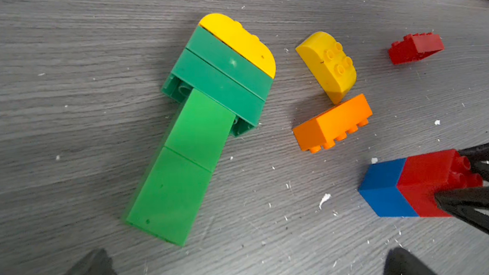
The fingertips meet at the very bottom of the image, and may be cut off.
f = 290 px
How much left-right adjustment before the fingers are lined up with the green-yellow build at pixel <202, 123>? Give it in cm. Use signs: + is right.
-2.3
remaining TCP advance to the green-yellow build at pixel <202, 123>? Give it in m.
0.082
